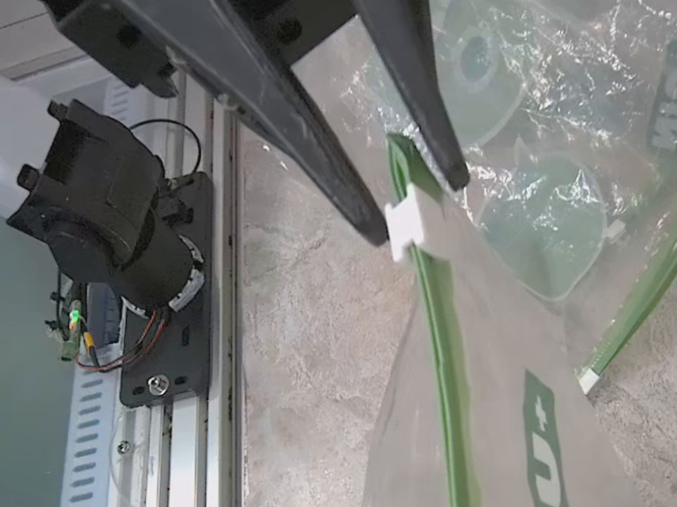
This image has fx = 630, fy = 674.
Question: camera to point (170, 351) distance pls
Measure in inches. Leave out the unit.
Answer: 20.8

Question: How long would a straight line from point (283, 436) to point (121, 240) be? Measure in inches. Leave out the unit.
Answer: 6.6

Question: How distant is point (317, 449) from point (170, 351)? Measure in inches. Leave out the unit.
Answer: 5.9

